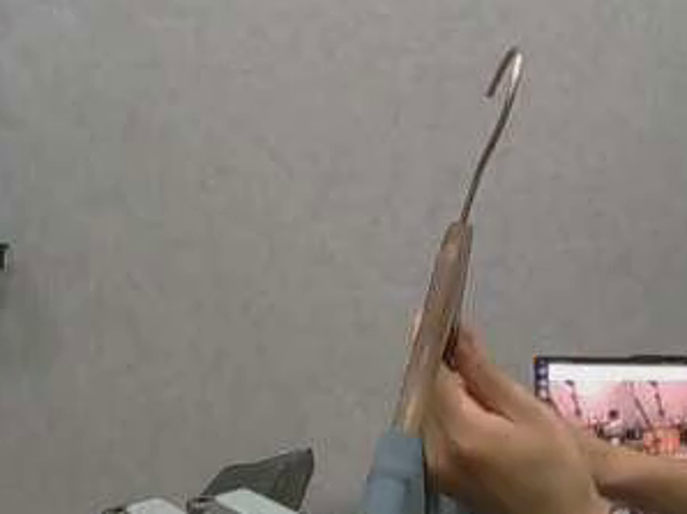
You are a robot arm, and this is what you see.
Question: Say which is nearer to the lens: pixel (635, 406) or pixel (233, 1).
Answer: pixel (635, 406)

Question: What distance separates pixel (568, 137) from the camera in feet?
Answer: roughly 4.3ft

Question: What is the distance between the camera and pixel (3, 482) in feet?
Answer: roughly 4.6ft

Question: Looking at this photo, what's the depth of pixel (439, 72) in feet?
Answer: roughly 4.4ft

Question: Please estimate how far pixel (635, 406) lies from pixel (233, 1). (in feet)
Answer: roughly 2.7ft

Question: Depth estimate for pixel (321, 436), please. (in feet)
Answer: roughly 4.4ft

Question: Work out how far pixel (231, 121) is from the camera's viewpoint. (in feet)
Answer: roughly 4.5ft

